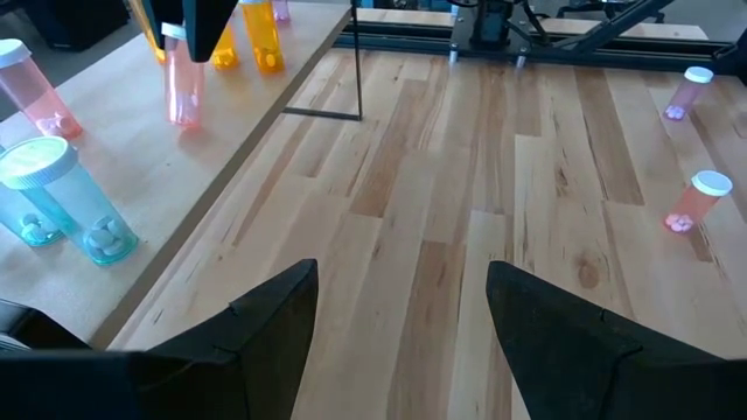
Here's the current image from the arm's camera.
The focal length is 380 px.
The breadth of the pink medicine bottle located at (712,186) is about 2.6 cm.
